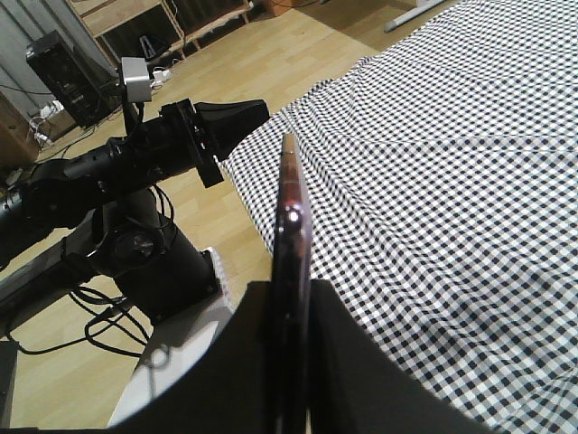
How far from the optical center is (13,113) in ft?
11.40

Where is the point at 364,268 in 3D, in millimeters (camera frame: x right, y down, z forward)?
(142, 121, 849)

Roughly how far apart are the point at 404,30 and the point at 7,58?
3.18 metres

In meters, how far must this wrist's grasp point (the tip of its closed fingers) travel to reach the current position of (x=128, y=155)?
0.37

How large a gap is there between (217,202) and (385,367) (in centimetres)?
205.6

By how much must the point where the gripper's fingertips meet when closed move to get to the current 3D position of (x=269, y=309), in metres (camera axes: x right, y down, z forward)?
(-0.005, -0.006, -0.019)

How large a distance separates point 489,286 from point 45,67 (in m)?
3.37

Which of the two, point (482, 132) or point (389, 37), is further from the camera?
point (389, 37)

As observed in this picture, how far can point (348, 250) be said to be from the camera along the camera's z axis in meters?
0.90

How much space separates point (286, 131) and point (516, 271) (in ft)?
2.53

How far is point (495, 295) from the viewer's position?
66.3 cm

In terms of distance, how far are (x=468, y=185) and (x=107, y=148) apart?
0.71 metres

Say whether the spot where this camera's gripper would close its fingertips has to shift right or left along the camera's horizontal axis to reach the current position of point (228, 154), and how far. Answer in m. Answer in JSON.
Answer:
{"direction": "left", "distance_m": 0.067}

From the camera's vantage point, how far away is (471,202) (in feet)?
2.86

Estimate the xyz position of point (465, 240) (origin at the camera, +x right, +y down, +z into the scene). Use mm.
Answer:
(320, 65, 816)

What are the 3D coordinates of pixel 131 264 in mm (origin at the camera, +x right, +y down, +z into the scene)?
(-173, 65, 487)

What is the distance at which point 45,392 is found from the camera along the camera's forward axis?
157.1 centimetres

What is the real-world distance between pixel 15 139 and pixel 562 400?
12.101 ft

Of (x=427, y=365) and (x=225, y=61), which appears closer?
(x=427, y=365)

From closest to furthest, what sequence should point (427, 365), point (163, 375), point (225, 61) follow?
point (163, 375) → point (427, 365) → point (225, 61)

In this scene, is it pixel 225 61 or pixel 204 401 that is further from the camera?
pixel 225 61

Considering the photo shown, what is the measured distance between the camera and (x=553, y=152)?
879mm

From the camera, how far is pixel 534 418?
537 millimetres

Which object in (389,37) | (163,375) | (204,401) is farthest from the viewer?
(389,37)

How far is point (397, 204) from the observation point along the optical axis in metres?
0.94

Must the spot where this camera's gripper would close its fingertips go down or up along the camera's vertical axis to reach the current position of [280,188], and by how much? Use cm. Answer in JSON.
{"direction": "up", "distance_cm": 3.4}

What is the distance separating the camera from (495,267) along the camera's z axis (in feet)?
2.48
